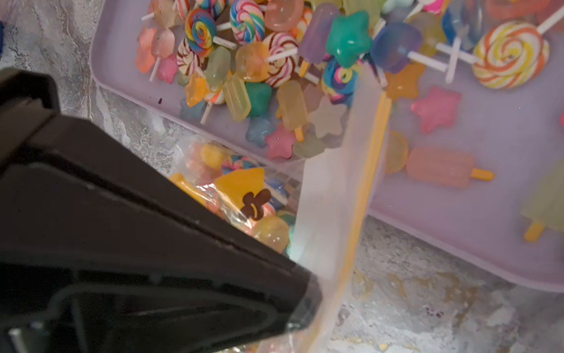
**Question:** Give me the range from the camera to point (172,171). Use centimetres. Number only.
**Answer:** 24.5

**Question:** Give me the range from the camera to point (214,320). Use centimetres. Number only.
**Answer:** 8.9

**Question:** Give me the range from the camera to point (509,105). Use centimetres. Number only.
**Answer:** 16.3

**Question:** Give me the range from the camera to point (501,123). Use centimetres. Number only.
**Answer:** 16.3

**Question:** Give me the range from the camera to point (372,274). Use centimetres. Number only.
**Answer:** 17.7

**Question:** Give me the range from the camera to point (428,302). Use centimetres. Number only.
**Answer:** 16.4

